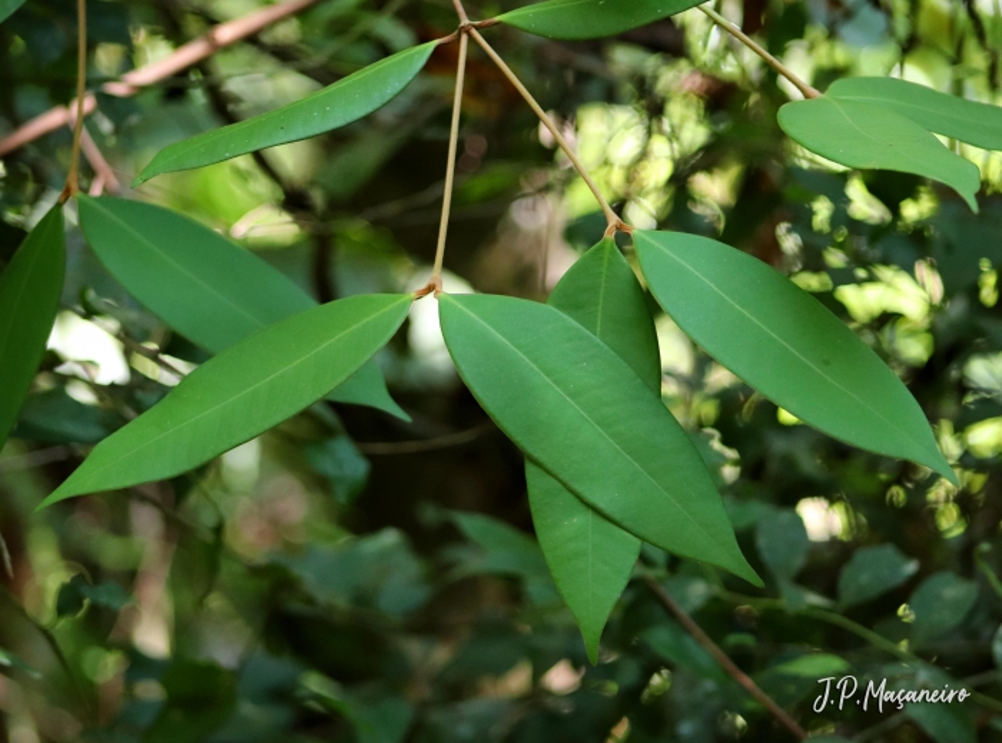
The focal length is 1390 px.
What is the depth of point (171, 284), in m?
0.321
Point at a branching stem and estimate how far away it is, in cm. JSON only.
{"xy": [554, 132], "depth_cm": 27.8}
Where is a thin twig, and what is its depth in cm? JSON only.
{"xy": [451, 163], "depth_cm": 28.6}
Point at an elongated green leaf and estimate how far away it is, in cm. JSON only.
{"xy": [557, 508], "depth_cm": 27.2}
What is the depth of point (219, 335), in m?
0.316
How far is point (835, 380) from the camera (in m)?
0.267
